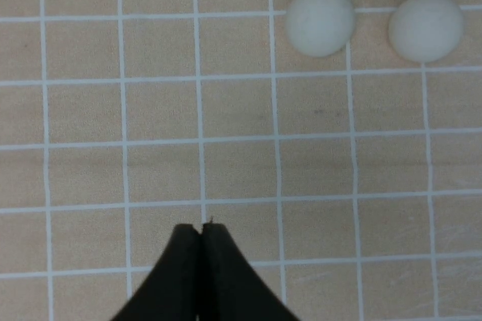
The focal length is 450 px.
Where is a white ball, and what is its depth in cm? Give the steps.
Location: (427, 21)
Edge pixels: (402, 4), (450, 51)
Span in pixels = sqrt((450 - 402)^2 + (51 - 4)^2) = 67 px
Real span: about 3.8 cm
Distance = focal length * real span / span in pixels = 450 * 3.8 / 67 = 25.5 cm
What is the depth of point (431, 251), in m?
0.29
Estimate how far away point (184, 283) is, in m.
0.09
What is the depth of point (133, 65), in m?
0.28
